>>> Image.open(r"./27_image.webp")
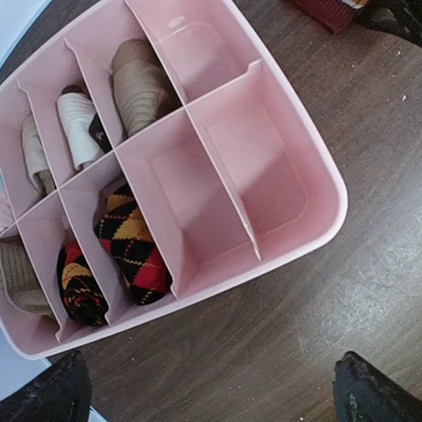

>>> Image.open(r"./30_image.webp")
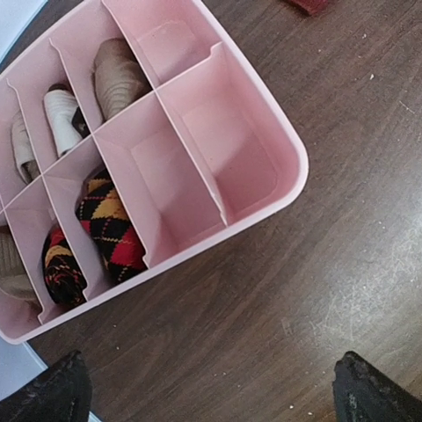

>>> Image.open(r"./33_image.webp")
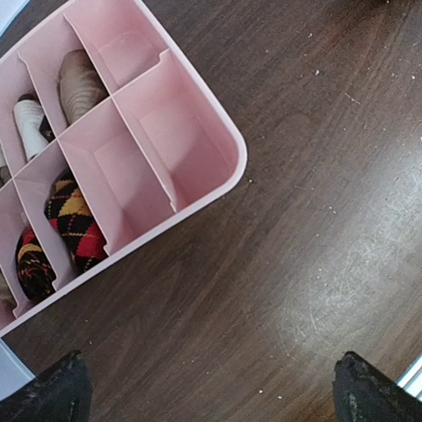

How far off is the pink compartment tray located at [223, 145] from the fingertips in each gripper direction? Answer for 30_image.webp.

right by 1.0 cm, up by 4.1 cm, forward by 19.6 cm

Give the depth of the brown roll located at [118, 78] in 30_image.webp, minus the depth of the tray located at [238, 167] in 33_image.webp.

3.9 cm

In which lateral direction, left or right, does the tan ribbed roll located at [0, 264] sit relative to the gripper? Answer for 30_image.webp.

left

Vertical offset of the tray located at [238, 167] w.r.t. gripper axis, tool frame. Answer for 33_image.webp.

up by 4.0 cm

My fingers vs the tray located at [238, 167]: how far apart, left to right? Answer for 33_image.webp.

right by 1.7 cm

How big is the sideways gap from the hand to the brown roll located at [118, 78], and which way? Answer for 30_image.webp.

left by 8.1 cm

